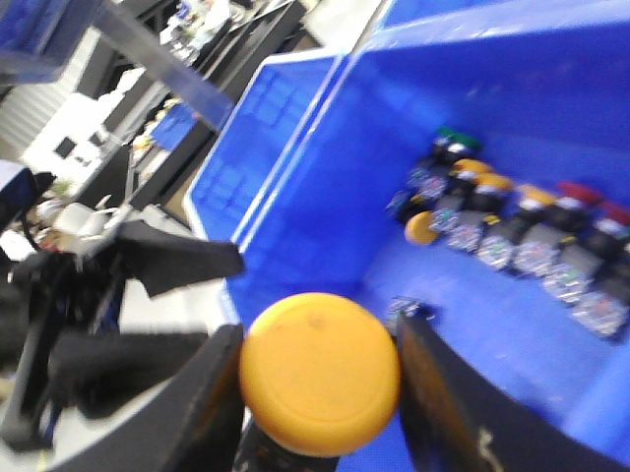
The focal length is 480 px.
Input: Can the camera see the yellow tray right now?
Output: Nope.
Input: Give a pixel on a blue crate, and its distance along the optical axis in inches. (Use "not visible" if it's out of view.)
Output: x=472, y=118, 20 inches
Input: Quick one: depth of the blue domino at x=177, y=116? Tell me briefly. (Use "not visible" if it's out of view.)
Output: not visible
Input: The spot at pixel x=106, y=454 to the orange-yellow button at x=320, y=378, how far? Tell me briefly. (Use "not visible" if it's out of view.)
Output: Around 2 inches, point to point.
